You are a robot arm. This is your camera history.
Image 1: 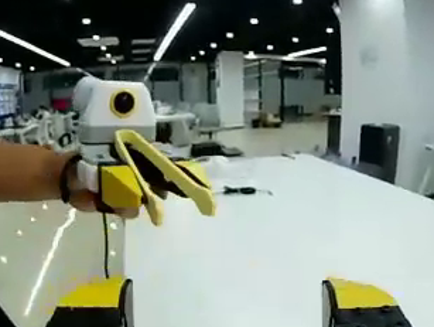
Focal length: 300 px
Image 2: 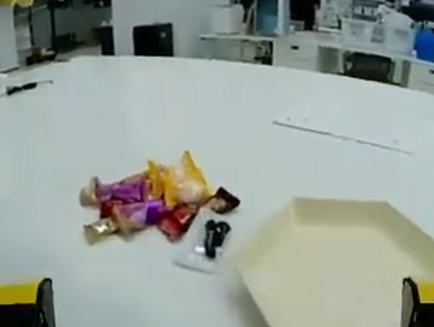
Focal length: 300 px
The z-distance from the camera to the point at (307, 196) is 0.38 m.
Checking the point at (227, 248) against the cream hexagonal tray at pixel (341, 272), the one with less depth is the cream hexagonal tray at pixel (341, 272).
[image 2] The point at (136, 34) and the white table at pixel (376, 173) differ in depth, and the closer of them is the white table at pixel (376, 173).
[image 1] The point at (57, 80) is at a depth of 5.28 m.
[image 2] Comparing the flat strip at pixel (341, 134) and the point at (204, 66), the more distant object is the point at (204, 66).
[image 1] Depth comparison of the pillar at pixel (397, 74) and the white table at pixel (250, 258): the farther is the pillar.
